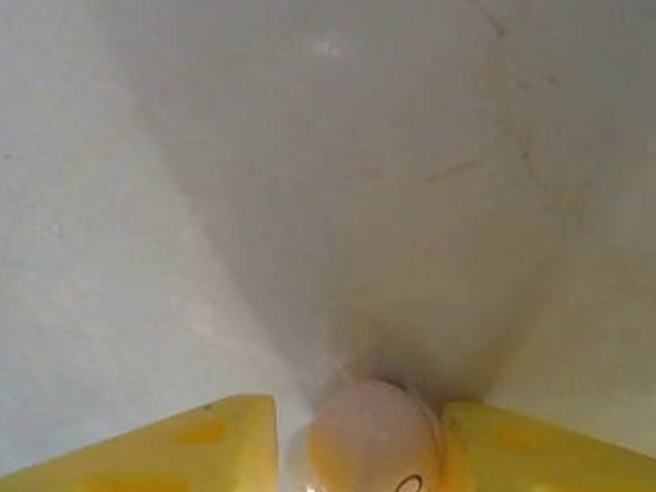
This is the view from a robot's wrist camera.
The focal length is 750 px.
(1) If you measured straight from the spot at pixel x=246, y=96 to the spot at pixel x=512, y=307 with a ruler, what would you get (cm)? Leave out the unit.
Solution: 3.4
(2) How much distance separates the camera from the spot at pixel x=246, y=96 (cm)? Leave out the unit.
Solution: 7.5
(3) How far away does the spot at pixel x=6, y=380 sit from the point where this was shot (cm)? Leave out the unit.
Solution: 15.5
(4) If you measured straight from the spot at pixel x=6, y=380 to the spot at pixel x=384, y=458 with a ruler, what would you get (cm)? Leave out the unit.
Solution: 9.9
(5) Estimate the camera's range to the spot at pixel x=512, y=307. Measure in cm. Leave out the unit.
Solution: 7.6
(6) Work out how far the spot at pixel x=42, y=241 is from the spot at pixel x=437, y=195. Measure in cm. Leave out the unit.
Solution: 6.7
